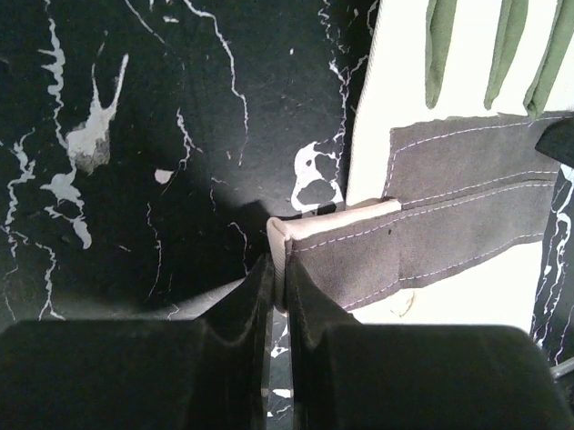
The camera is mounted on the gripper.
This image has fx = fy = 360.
**Along the camera's viewing axis, how much farther is point (457, 242) than point (372, 44) in m?**
0.051

**Give me the direct distance from point (457, 242) to point (372, 44). In m, please.**
0.109

**From where the camera is, is point (561, 315) the more distant one compared to point (28, 120)? True or false?**
true

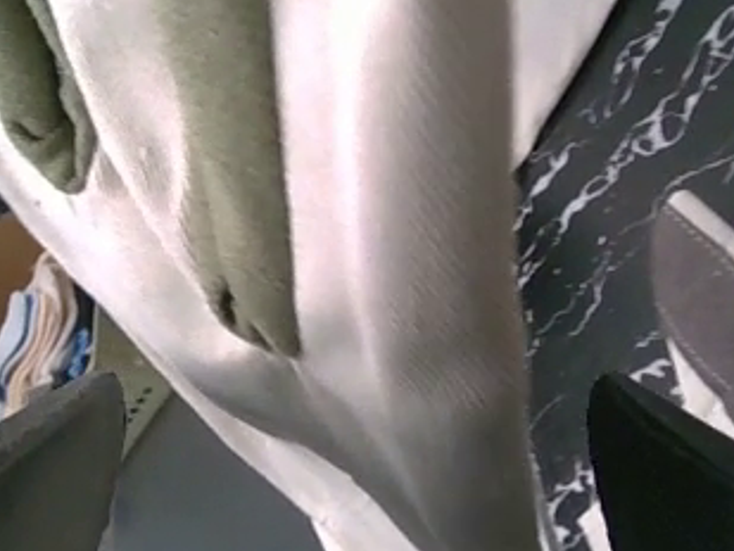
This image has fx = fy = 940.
**Along the camera's viewing axis, how much farther is point (191, 471) than point (46, 547) in m?**
0.650

**Give me the direct distance from point (191, 471) to point (1, 545). In m, please.**
0.683

**From where the camera is, is point (1, 545) the more distant one compared to point (557, 269)? True or false?**
false

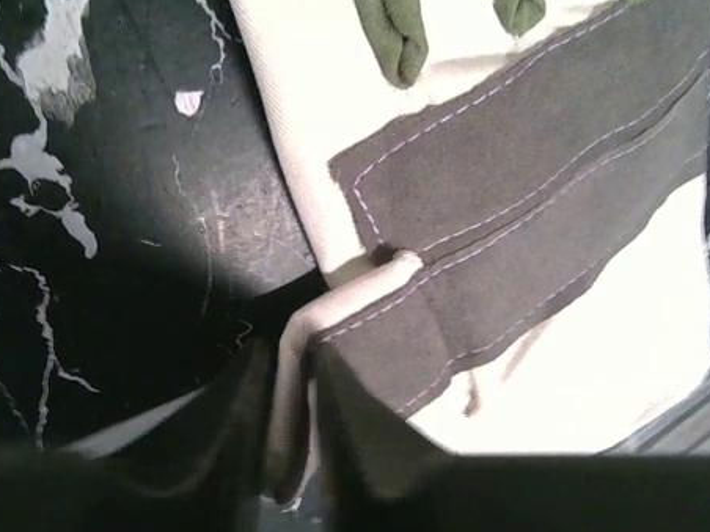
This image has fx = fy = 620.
**Along the camera's viewing axis, how much farther is point (445, 429) than point (159, 372) in m?**
0.047

**Give me the direct distance from point (333, 347) to point (527, 35). In m, please.**
0.085

**From where the camera is, is point (112, 90) the more distant one compared to point (121, 364)? True or false?**
false

